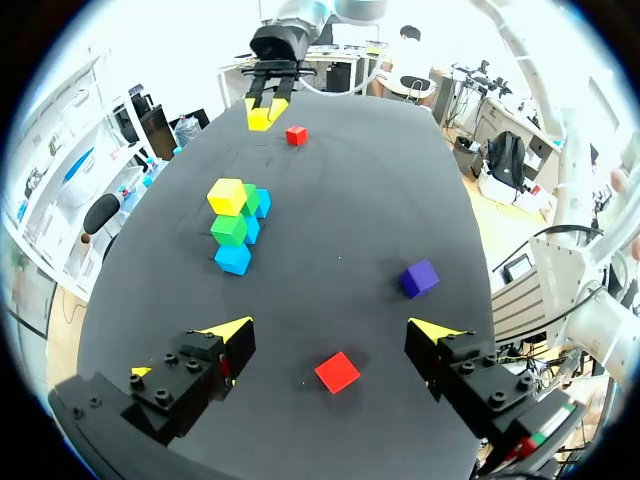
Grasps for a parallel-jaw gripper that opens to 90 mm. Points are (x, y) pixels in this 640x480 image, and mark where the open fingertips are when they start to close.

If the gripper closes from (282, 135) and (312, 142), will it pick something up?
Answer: Yes

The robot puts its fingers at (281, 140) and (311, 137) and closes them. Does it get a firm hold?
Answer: Yes

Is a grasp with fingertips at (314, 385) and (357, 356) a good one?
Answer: Yes

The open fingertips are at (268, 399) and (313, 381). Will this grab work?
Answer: No

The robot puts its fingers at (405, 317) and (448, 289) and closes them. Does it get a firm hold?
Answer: No

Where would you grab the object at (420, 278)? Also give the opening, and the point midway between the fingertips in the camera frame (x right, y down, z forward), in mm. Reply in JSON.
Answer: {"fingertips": [[392, 294], [436, 270]], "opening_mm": 71, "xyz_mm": [103, 45, 233]}

